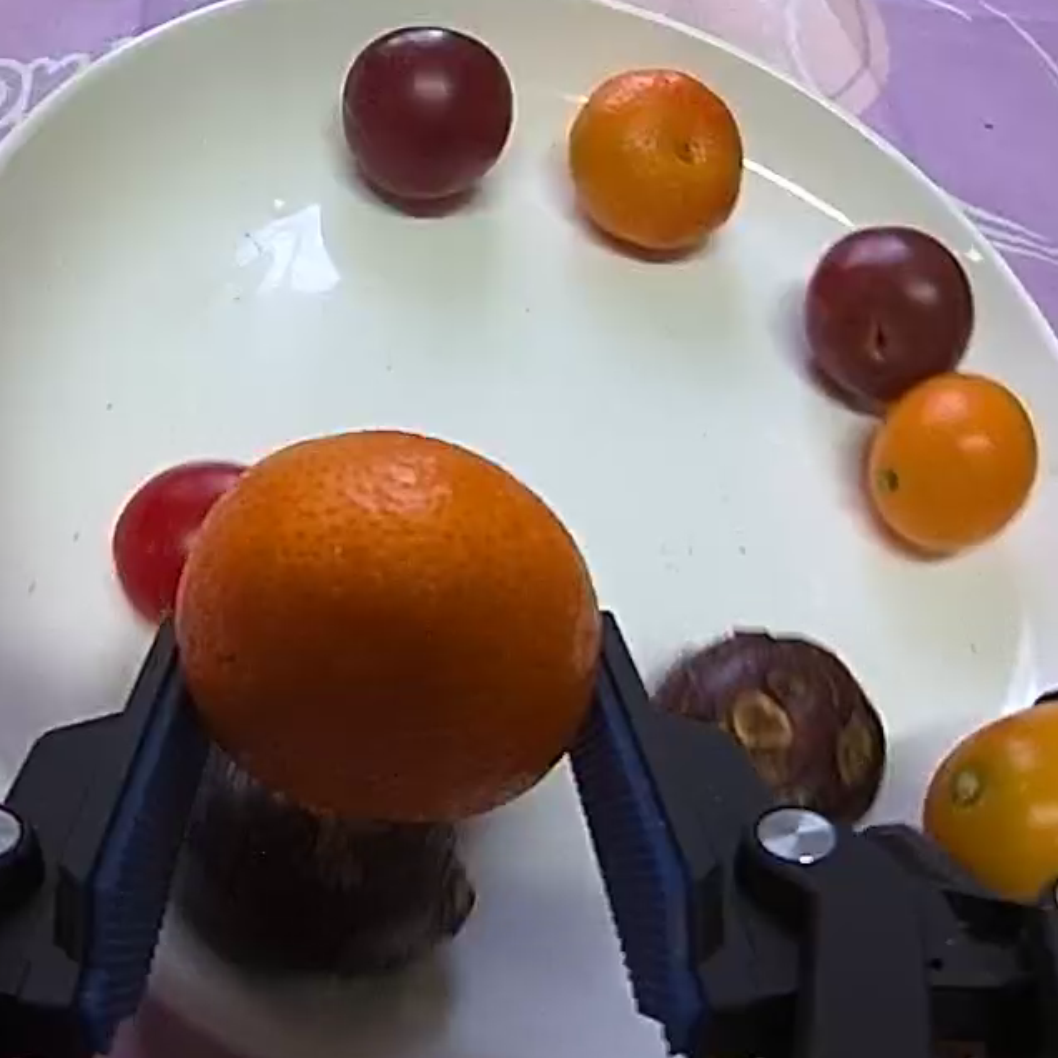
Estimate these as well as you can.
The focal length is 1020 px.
If the big orange at pixel (385, 619) were moved to the other side of the small orange at pixel (652, 147), which way would it travel in the picture, left or right? -> right
After the wrist spins the camera half a turn around its viewing axis, where would the small orange at pixel (652, 147) be relative to the big orange at pixel (385, 619): left or right? -> left
